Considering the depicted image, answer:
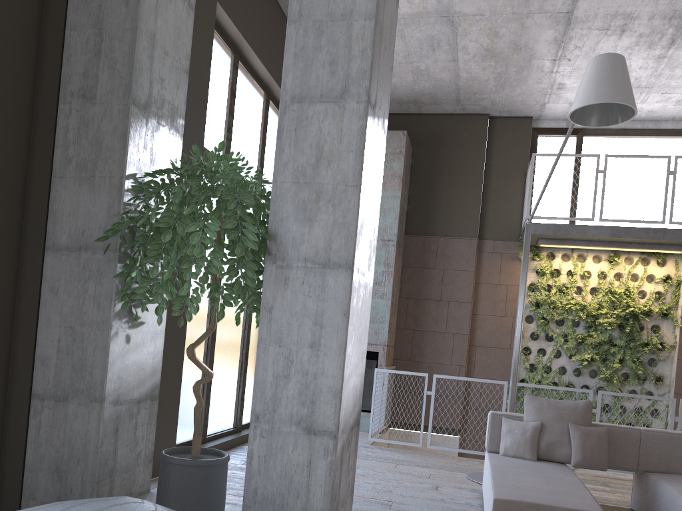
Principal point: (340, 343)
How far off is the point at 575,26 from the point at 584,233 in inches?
105

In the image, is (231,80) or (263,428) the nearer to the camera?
(263,428)

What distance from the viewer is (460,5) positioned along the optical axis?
6.45 m

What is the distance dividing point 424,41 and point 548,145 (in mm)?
3069

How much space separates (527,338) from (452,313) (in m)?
1.24

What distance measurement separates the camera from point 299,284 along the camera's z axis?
256 cm

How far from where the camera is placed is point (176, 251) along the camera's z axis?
2604 mm

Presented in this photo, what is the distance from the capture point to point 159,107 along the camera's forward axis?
118 inches

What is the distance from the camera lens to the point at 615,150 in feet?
29.7

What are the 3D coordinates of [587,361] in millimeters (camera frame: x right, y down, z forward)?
(3745, 277, 8887)

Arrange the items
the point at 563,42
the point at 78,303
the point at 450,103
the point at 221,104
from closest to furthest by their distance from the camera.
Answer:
the point at 78,303
the point at 221,104
the point at 563,42
the point at 450,103

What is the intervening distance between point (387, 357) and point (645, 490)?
14.9 ft

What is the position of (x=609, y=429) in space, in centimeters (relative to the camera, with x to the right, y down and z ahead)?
(229, 73, 498)

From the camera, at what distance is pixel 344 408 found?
8.49 ft

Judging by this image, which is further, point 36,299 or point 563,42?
point 563,42

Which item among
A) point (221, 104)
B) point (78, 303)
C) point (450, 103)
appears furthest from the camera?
point (450, 103)

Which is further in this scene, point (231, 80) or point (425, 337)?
point (425, 337)

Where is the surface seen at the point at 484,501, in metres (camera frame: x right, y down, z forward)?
(1.17, 1.29, 4.75)

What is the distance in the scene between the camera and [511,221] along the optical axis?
30.3 feet

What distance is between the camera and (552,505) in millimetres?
3540

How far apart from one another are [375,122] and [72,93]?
149 cm

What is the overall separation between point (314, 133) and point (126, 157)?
3.03 feet

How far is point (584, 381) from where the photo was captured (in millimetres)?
9048
